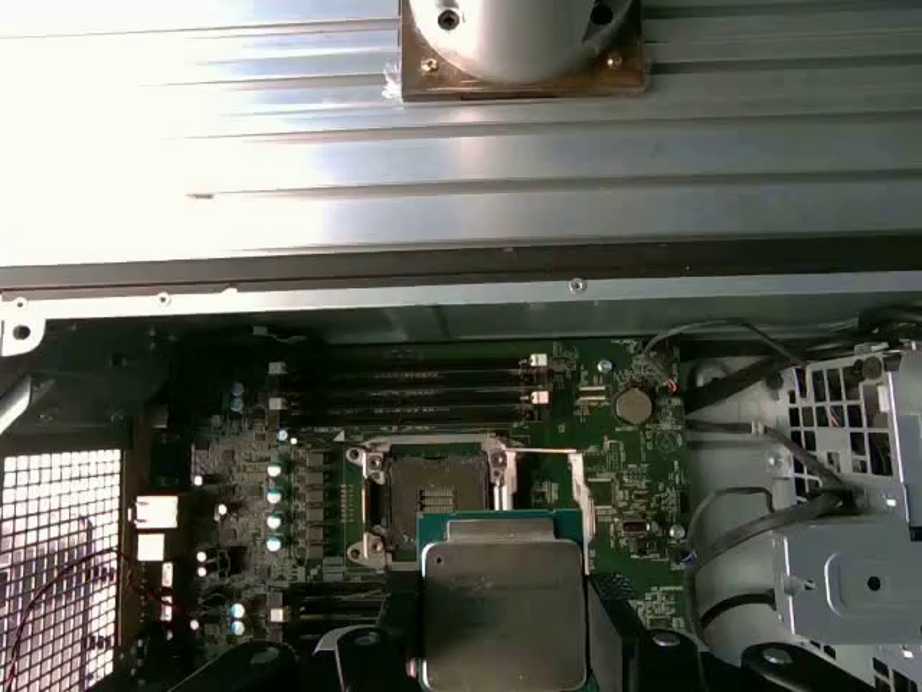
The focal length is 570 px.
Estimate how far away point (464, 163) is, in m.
0.37
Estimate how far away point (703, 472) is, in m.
0.34
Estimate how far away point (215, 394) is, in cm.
33.7
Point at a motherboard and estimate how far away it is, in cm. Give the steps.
Position in the image: (324, 447)
Endpoints: (195, 501), (685, 471)
Apparent size = sqrt((685 - 195)^2 + (501 - 471)^2) = 491 px
Actual size ≈ 28.2 cm
Depth = focal length * actual size / apparent size = 570 * 28.2 / 491 = 32.7 cm
